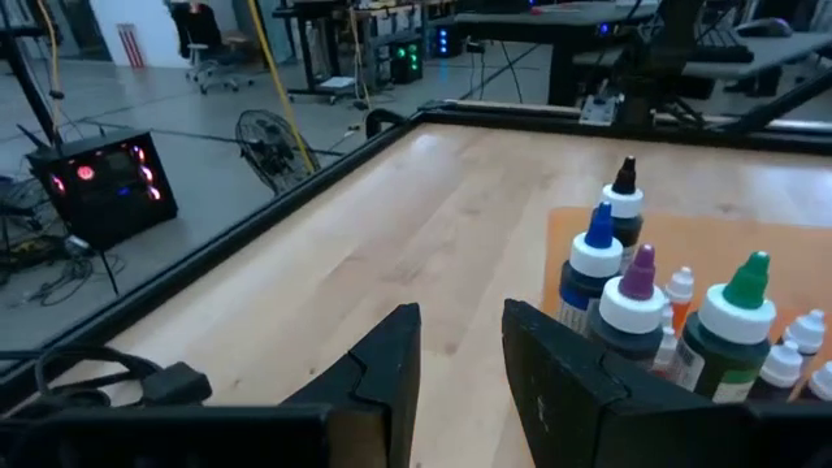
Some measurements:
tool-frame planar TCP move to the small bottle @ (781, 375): 0.190 metres right, 0.094 metres down.
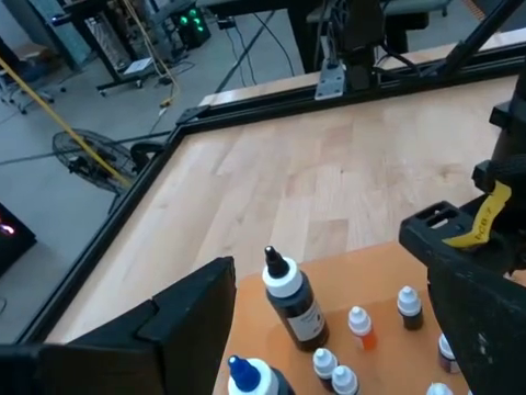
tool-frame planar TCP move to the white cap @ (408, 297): 0.081 metres right, 0.117 metres down.
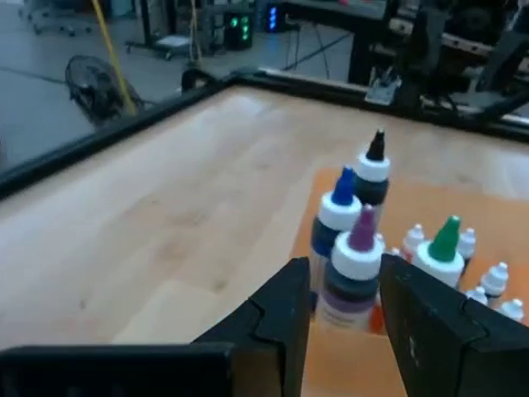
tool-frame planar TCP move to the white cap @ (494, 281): 0.131 metres right, 0.094 metres down.
